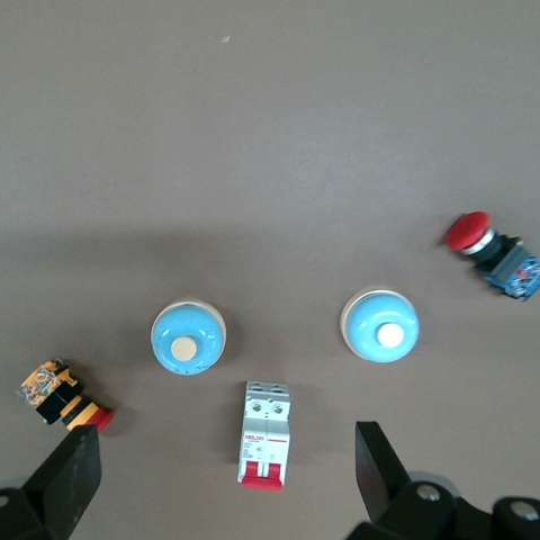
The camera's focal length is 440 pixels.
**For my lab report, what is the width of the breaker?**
3.7 centimetres

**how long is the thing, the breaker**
8.6 centimetres

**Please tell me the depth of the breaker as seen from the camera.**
33.4 centimetres

